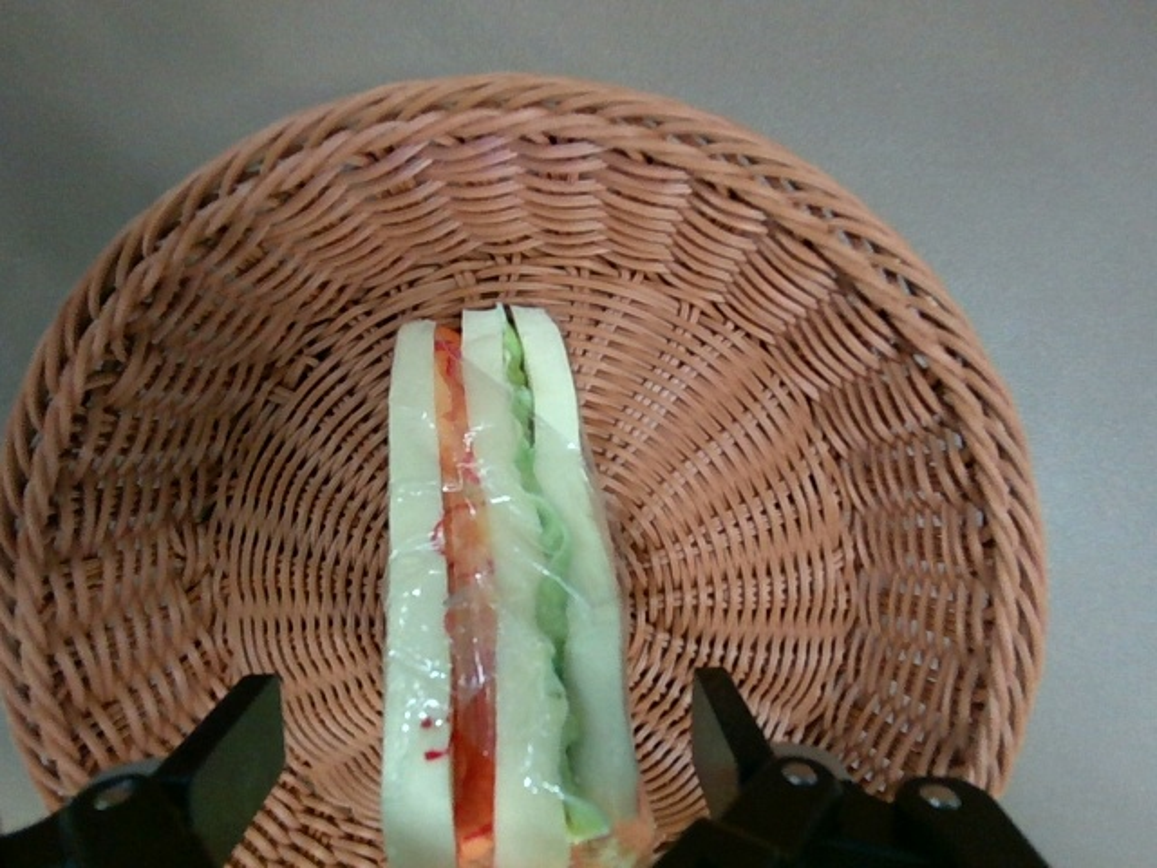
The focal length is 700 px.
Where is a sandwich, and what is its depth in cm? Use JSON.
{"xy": [508, 749], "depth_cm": 12.7}
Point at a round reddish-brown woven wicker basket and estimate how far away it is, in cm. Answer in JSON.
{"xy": [805, 429], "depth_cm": 22.0}
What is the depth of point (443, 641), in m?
0.137
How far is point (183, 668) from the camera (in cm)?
23.1
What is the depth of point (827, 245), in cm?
17.2
